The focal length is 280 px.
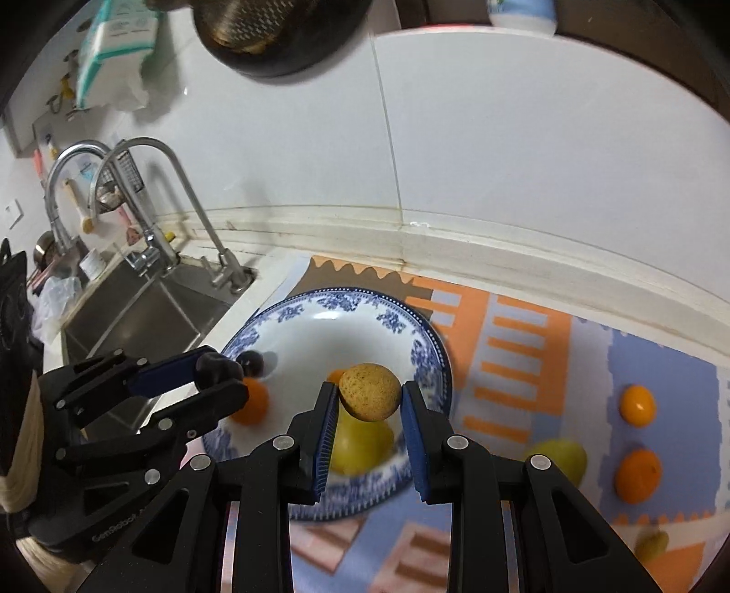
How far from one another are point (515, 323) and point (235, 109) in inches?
15.72

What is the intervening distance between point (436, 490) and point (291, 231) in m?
0.364

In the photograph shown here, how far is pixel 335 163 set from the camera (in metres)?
0.270

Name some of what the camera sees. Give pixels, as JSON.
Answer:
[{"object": "bottle", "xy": [520, 11]}]

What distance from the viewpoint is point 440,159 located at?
8.71 inches

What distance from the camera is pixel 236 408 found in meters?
0.132

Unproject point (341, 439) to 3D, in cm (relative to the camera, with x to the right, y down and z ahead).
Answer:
(-1.7, 7.3, 15.2)

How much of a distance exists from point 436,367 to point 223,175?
40.3 cm

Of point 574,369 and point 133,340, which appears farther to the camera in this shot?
point 133,340

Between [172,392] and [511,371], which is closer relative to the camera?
[511,371]

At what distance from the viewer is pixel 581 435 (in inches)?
6.02

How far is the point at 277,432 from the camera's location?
20.1 cm

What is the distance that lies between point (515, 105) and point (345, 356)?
0.255m

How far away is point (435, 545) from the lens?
0.427 ft

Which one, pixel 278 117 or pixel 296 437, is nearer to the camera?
pixel 296 437

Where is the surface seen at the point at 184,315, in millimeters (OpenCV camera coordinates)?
(-285, 3, 364)

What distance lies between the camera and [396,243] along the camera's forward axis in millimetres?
302

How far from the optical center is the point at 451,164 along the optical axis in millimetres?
220
